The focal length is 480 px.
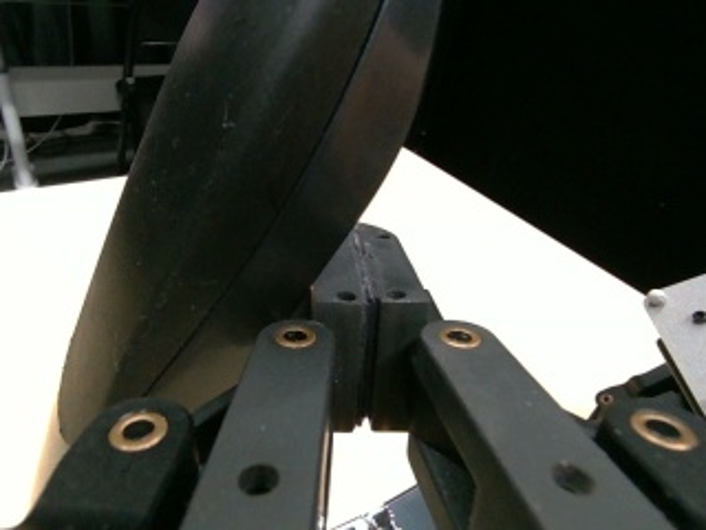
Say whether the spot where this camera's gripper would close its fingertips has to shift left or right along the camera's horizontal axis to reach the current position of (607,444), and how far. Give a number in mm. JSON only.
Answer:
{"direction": "right", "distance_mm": 29}

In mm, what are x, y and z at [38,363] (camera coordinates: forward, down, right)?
(274, 60, -191)

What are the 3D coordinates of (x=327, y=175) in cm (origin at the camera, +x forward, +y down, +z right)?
(7.7, -1.4, -0.4)

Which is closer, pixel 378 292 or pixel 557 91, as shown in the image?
pixel 378 292

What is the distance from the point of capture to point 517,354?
37.2 centimetres

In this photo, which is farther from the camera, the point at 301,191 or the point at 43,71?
the point at 43,71

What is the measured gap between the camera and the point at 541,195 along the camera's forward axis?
114.0 cm

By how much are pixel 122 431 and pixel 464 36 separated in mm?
1347

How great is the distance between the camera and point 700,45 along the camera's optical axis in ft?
2.782

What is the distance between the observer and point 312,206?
7.9 centimetres

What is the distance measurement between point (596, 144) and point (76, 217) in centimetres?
98.6

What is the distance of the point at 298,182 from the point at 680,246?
106.8 cm

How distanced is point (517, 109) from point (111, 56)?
1.401m

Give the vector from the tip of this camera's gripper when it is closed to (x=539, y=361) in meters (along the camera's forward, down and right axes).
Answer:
(0.258, 0.066, 0.138)

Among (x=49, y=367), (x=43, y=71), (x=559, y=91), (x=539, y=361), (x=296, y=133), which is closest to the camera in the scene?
(x=296, y=133)

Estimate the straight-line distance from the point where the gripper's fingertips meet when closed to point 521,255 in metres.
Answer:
0.416

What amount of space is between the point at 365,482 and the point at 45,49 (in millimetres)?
1919

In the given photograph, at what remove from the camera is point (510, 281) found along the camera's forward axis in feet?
1.480

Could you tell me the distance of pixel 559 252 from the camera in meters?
0.511

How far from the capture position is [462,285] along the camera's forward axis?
1.412 feet

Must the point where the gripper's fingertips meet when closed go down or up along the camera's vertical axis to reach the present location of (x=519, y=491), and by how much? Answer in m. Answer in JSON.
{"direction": "down", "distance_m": 0.016}

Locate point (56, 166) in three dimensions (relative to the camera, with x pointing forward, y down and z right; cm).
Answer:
(159.8, -34.7, -104.6)

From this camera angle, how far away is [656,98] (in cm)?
91.5

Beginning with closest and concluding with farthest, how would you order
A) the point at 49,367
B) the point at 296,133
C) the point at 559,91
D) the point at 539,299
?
the point at 296,133 < the point at 49,367 < the point at 539,299 < the point at 559,91

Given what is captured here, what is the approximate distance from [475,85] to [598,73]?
0.310m

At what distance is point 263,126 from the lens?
7.7 cm

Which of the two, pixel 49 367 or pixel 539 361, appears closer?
pixel 49 367
